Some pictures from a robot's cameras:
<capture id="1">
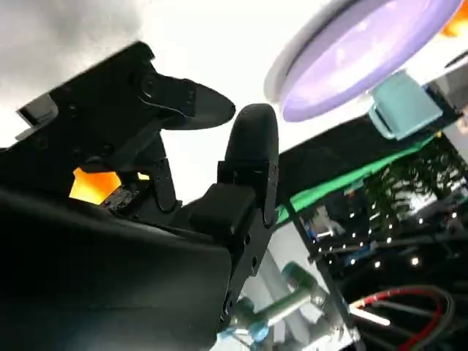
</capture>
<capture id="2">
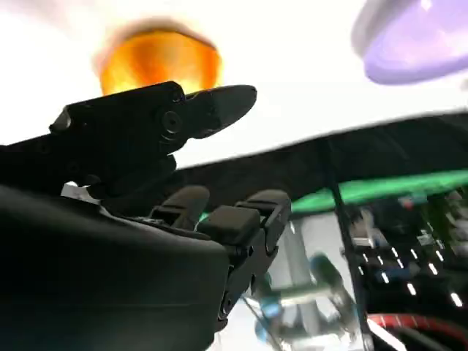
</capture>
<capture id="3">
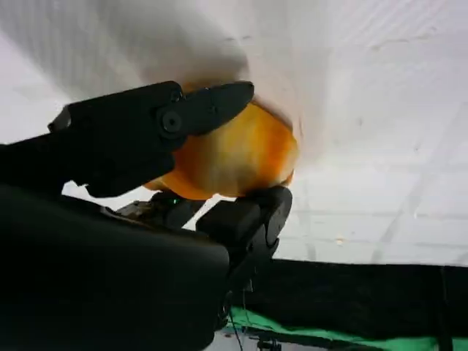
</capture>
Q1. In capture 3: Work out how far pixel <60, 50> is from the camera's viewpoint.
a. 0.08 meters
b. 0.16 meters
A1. b

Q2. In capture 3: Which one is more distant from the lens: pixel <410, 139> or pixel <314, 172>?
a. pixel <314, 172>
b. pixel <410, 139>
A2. a

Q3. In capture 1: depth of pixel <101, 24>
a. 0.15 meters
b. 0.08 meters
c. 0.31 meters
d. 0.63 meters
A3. a

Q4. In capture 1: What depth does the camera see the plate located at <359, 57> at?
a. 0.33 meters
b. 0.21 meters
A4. a

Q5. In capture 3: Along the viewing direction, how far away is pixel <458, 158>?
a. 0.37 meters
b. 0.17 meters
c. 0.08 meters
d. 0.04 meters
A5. b

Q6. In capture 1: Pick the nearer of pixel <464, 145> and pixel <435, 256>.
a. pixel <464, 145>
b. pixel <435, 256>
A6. a

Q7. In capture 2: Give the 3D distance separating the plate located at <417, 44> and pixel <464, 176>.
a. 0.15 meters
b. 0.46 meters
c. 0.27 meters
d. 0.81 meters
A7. d

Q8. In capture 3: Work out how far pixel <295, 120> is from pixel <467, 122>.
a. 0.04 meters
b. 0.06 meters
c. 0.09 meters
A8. c

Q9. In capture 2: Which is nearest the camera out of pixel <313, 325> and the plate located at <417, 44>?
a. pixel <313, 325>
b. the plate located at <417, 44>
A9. b

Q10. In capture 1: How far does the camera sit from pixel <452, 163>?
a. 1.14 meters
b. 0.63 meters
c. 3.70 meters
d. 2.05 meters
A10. c

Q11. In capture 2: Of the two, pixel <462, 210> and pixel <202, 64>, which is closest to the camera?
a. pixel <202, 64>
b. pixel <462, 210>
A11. a

